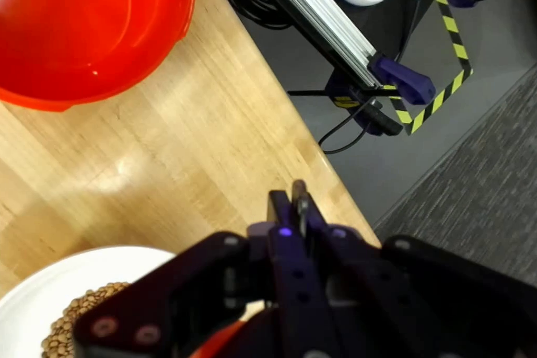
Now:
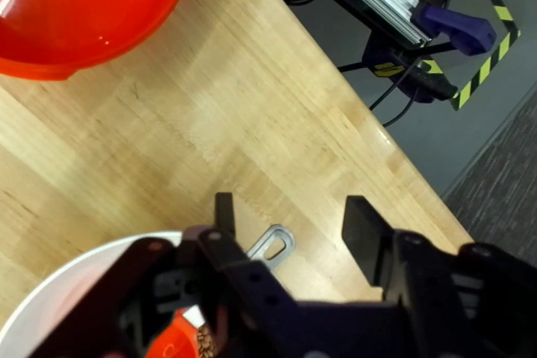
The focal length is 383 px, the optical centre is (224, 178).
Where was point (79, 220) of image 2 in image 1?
[53, 221]
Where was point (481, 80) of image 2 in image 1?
[434, 110]
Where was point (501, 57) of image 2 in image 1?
[454, 91]
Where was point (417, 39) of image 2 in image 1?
[371, 83]
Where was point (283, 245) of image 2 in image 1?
hidden
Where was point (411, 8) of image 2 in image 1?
[369, 56]
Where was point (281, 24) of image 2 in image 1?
[252, 67]
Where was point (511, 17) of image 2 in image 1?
[466, 56]
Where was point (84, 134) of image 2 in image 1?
[67, 146]
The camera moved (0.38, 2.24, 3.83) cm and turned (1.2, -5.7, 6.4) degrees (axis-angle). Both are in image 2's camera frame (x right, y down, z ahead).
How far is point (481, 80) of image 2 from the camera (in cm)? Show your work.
Match in image 1: (434, 110)
Lens distortion: small
Corrected for the turn = (434, 110) rotated by (-1.2, 5.7, -6.4) degrees = (476, 88)
Disparity in y = 88 − 80 = 8 px, too small to triangulate
Depth ≈ 158.2 cm
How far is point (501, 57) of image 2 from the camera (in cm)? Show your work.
Match in image 1: (454, 91)
Lens distortion: small
Corrected for the turn = (454, 91) rotated by (-1.2, 5.7, -6.4) degrees = (496, 65)
Disparity in y = 65 − 57 = 8 px, too small to triangulate
Depth ≈ 159.9 cm
